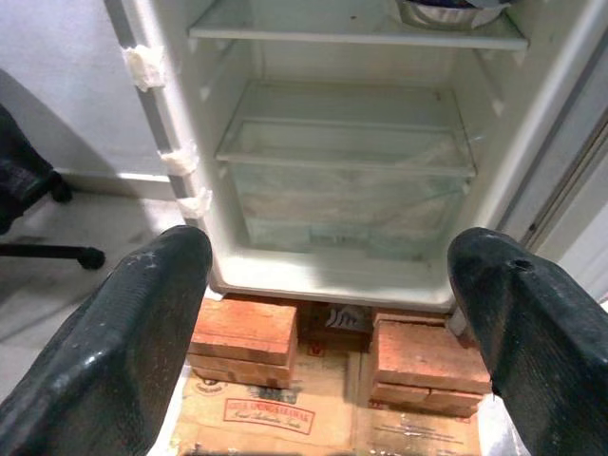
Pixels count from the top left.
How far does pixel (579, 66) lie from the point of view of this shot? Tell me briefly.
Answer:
It's 33.4cm away.
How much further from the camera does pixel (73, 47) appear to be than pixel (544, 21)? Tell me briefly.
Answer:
45.6cm behind.
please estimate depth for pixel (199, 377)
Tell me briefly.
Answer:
Pixel (199, 377) sits about 79.7cm away.
